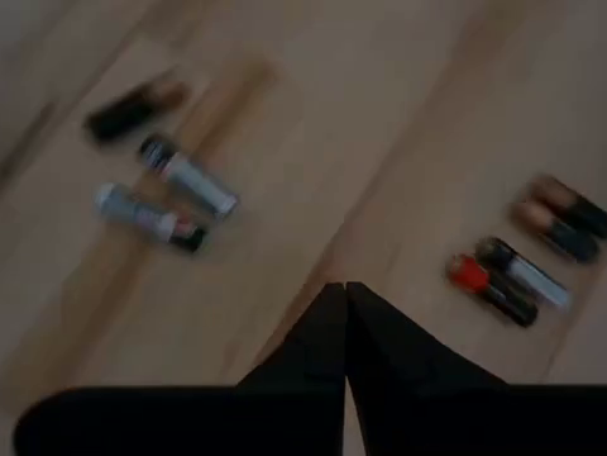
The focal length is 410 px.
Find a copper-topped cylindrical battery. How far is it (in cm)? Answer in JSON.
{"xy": [569, 204], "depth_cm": 21.2}
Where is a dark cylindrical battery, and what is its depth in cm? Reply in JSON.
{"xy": [498, 257], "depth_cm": 20.4}
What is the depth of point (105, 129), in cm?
18.2
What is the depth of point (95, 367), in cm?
18.1
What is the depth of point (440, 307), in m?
0.21
